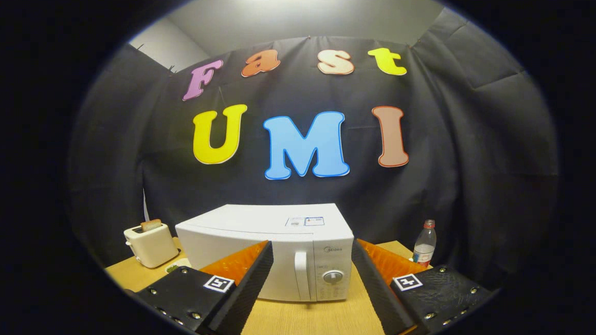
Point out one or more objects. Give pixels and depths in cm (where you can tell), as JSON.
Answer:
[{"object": "small dish", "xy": [175, 265]}, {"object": "worktop", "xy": [310, 329]}, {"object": "bottle", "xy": [425, 243], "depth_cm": 28.5}, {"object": "microwave", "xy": [285, 264], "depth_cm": 26.3}, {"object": "toaster", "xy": [150, 245]}]

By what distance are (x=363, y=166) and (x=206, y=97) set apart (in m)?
0.924

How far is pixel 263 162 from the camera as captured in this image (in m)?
0.703

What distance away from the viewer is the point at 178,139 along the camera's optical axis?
0.758 meters

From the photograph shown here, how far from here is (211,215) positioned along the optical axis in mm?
429

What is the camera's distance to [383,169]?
2.003 ft

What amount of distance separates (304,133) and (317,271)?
0.573 m

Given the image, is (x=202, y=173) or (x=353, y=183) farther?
(x=202, y=173)

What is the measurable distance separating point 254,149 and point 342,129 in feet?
1.258

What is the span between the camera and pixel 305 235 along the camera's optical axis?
0.898 feet

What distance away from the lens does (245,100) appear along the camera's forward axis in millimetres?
749

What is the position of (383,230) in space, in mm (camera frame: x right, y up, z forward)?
(347, -297, 584)

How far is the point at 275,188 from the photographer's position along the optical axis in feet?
2.253

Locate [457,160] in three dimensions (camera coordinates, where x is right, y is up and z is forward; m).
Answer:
(0.672, 0.051, 0.475)

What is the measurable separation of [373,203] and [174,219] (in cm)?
101.8

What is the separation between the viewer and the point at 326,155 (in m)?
0.660

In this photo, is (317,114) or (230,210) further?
(317,114)

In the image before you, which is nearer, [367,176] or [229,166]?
[367,176]
